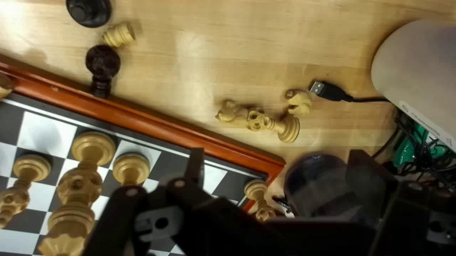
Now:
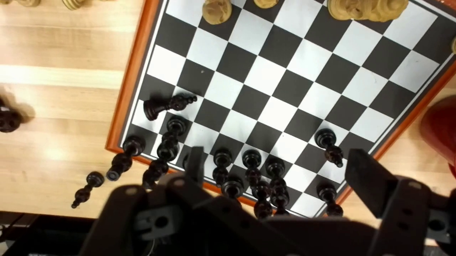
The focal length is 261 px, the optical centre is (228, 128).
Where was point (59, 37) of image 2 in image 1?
out of view
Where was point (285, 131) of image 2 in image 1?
out of view
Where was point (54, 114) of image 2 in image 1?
out of view
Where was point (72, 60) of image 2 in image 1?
out of view
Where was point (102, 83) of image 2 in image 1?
out of view
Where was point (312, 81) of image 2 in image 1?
hidden
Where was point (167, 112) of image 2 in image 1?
out of view
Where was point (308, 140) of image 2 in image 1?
out of view
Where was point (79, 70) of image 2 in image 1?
out of view
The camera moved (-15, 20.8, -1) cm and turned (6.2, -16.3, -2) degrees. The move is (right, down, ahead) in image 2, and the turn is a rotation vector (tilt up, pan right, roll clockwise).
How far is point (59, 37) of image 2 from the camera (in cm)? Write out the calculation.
Match in image 1: out of view, so can't triangulate
Depth by eye ≈ 34.2 cm
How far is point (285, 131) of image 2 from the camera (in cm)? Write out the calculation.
Match in image 1: out of view, so can't triangulate
Depth by eye ≈ 35.9 cm
